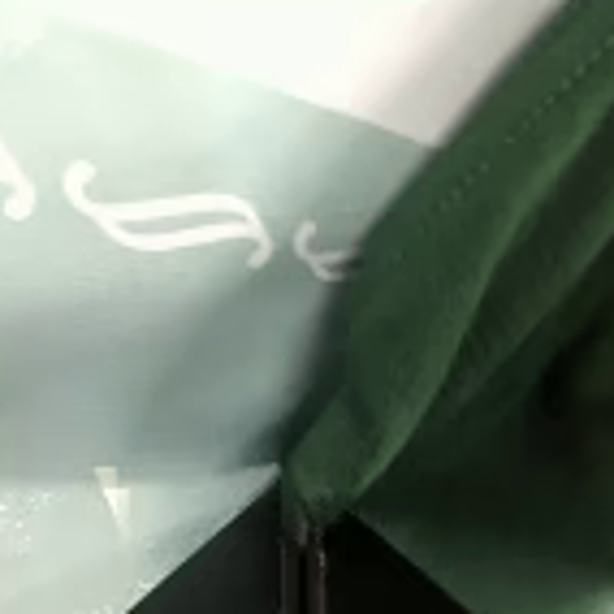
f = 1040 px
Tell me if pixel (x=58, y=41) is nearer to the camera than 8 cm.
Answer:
no
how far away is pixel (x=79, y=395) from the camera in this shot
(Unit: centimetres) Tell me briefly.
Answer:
I'd say 13.6 cm.
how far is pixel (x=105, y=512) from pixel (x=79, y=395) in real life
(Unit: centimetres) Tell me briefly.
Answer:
roughly 2.5 cm
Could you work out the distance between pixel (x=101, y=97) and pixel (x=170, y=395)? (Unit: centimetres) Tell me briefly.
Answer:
About 4.9 cm, straight-line.
